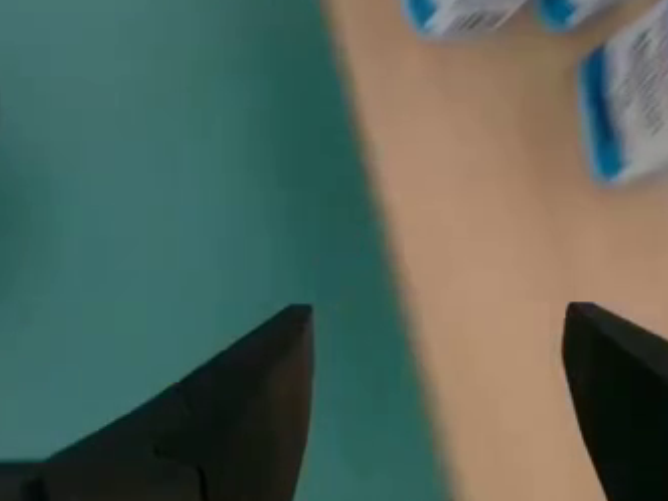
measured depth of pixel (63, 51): 33 centimetres
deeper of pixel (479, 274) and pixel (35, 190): pixel (35, 190)
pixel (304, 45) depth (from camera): 37 centimetres
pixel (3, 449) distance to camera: 30 centimetres
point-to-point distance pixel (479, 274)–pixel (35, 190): 22 centimetres
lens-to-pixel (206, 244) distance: 34 centimetres
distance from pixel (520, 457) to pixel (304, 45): 25 centimetres
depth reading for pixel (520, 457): 21 centimetres
